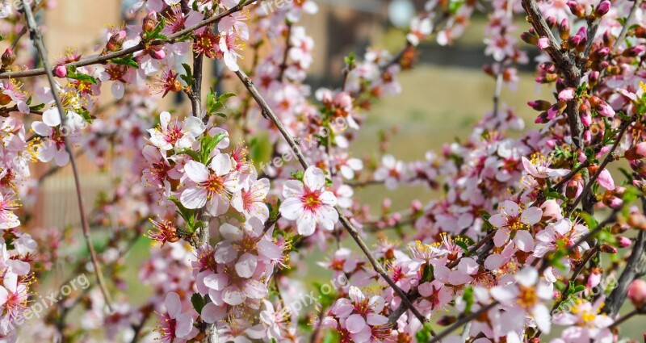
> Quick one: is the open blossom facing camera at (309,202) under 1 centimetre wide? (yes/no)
No
